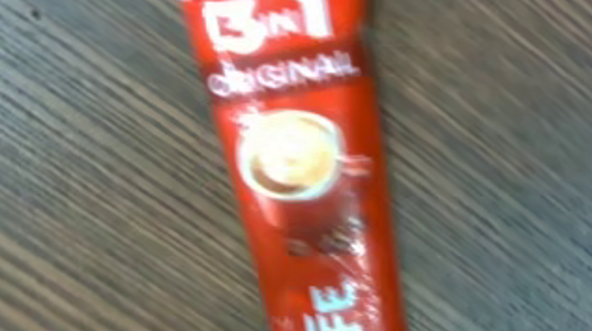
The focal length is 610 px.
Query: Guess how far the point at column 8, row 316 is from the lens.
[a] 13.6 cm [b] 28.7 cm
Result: [a] 13.6 cm
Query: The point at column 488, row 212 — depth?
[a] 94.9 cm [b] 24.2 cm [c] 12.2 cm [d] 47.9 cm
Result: [c] 12.2 cm
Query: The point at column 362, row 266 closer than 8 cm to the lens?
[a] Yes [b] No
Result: [b] No
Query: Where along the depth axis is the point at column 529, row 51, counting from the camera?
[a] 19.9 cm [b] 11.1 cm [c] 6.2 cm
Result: [b] 11.1 cm
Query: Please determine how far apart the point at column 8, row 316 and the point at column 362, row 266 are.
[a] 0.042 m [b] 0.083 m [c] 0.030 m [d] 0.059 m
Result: [b] 0.083 m
